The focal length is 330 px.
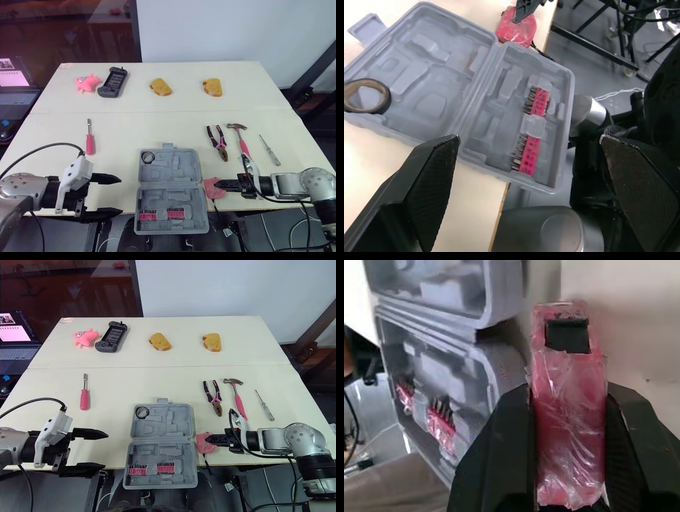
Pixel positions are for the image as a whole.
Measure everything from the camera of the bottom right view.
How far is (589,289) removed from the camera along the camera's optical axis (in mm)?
106

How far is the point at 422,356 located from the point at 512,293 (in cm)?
11.6

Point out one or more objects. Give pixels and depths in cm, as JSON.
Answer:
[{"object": "tape measure", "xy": [567, 399], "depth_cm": 7.9}]

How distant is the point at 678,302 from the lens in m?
0.08

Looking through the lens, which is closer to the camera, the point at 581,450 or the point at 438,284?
the point at 581,450

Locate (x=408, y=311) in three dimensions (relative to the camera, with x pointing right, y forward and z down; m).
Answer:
(-0.068, 0.221, -0.049)

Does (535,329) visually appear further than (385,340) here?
No

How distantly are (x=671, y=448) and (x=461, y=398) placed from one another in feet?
0.47

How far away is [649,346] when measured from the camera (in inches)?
3.63

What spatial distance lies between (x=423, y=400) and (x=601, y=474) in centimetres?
19.5

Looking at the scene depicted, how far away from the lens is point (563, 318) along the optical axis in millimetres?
94

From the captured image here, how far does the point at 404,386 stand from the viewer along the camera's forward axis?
1.002 feet

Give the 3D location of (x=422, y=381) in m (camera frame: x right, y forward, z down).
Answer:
(-0.076, 0.289, -0.005)

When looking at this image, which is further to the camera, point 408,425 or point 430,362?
point 408,425

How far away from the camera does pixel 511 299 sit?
0.431ft

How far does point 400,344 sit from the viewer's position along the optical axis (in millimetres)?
302

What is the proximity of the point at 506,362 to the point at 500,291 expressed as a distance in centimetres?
3.0

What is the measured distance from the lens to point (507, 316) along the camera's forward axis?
13.6 cm
